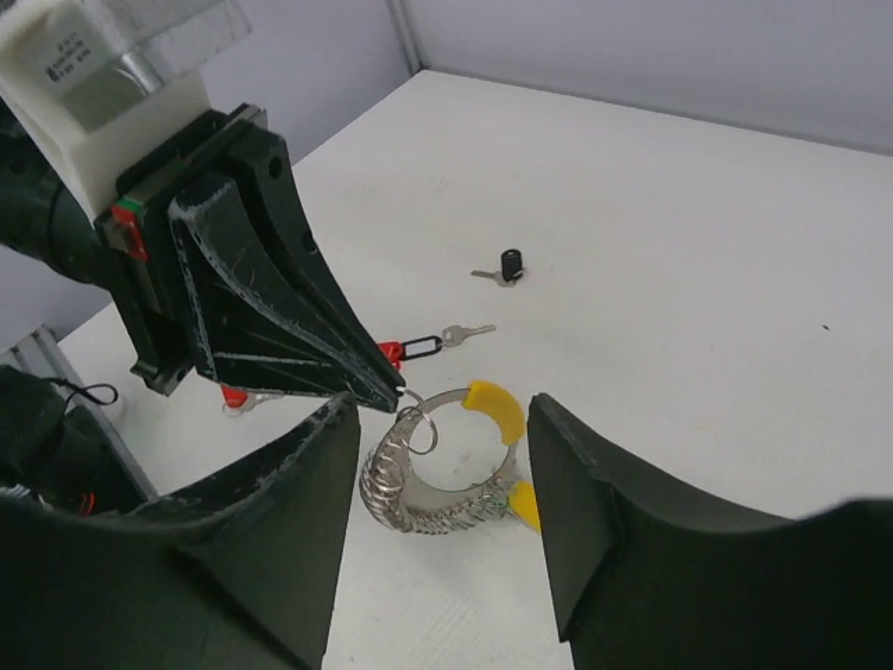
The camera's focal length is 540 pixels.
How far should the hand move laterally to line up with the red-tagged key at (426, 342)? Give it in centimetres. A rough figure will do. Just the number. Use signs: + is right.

-2

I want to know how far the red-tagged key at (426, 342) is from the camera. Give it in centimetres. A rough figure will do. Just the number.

53

